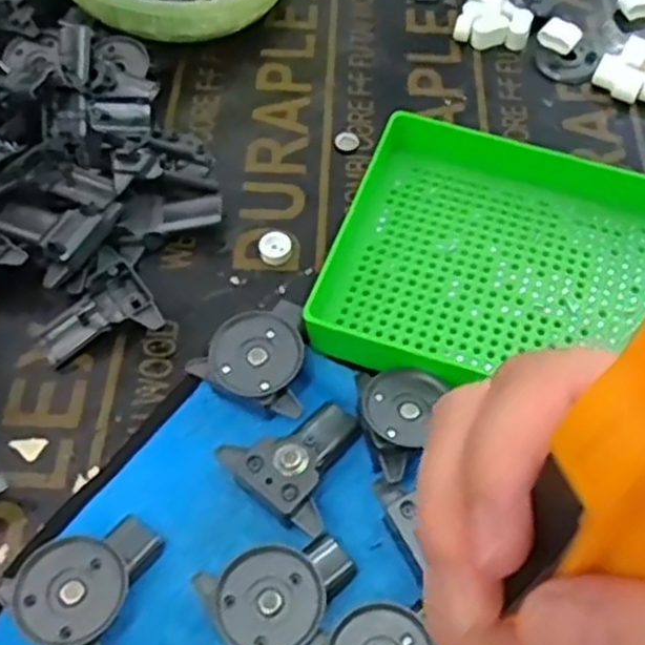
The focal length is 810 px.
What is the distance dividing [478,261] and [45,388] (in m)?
0.230

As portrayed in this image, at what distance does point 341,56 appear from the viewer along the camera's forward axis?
0.530m

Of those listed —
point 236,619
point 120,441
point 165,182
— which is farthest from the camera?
point 165,182

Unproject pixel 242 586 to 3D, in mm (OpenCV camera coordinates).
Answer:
(-31, 104, 330)

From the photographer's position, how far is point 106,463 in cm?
38.8

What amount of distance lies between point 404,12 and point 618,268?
0.825 ft

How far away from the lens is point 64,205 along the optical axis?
433 millimetres

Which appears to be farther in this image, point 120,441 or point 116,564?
point 120,441

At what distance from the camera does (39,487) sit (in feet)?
1.249

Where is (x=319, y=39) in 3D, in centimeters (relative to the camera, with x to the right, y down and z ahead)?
(-0.2, -19.3, 53.9)

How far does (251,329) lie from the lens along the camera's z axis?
38.6cm

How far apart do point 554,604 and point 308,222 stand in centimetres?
33.5

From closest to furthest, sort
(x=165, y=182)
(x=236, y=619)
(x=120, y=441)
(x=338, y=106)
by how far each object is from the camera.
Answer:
(x=236, y=619) → (x=120, y=441) → (x=165, y=182) → (x=338, y=106)

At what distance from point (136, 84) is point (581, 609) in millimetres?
415

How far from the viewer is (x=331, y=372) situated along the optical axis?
396mm

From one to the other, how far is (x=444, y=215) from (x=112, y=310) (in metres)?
0.184

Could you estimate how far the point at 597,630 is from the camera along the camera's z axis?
14.3 cm

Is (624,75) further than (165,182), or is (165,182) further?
(624,75)

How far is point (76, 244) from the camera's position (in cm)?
41.0

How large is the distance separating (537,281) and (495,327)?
0.037m

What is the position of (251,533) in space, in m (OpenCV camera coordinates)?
(-0.031, 0.093, 0.367)

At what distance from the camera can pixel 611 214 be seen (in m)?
0.439

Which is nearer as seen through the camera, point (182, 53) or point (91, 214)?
point (91, 214)
